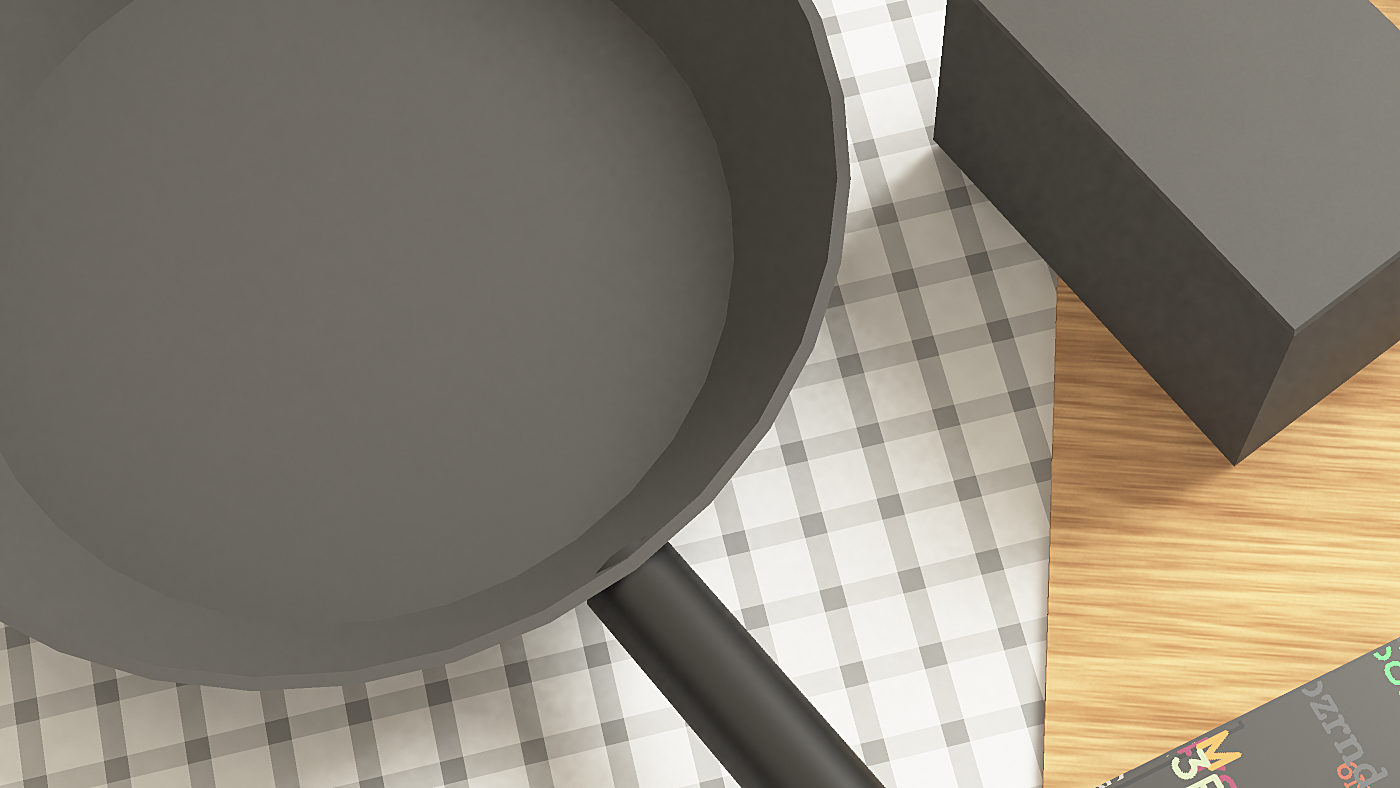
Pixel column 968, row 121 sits 54.3 centimeters from the camera.
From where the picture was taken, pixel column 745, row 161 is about 55.8 centimeters away.
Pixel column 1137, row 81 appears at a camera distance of 49.0 centimeters.
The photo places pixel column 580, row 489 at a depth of 53.6 centimeters.
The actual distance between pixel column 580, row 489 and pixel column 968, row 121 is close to 12.3 centimeters.
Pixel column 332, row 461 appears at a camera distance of 54.2 centimeters.
